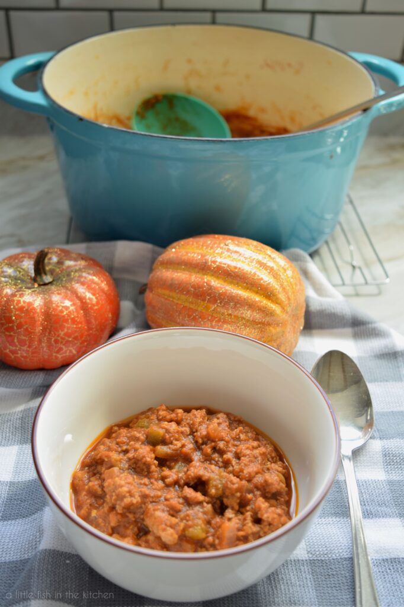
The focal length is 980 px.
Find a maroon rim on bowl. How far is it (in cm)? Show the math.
Pixel: (183, 555)
Opposite edges: (33, 460), (336, 470)
Apparent span = √((336 − 33)² + (470 − 460)²) = 303 px
True span ≈ 13.8 cm
Depth = focal length × true span ÷ apparent span = 980 × 13.8 ÷ 303 = 44.6 cm
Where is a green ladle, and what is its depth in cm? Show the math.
Pixel: (179, 117)
Opposite edges: (134, 111), (227, 125)
Apparent span = √((227 − 134)² + (125 − 111)²) = 94 px
True span ≈ 7.8 cm
Depth = focal length × true span ÷ apparent span = 980 × 7.8 ÷ 94 = 81.3 cm
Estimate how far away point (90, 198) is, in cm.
69.3
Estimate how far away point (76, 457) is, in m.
0.53
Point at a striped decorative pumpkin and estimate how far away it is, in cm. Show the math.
Pixel: (227, 290)
Opposite edges: (151, 274), (304, 304)
Apparent span = √((304 − 151)² + (304 − 274)²) = 156 px
True span ≈ 9.7 cm
Depth = focal length × true span ÷ apparent span = 980 × 9.7 ÷ 156 = 60.9 cm
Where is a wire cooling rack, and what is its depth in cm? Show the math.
Pixel: (333, 255)
Opposite edges: (69, 229), (382, 262)
Apparent span = √((382 − 69)² + (262 − 229)²) = 315 px
True span ≈ 23.9 cm
Depth = focal length × true span ÷ apparent span = 980 × 23.9 ÷ 315 = 74.4 cm
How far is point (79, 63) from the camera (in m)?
0.76
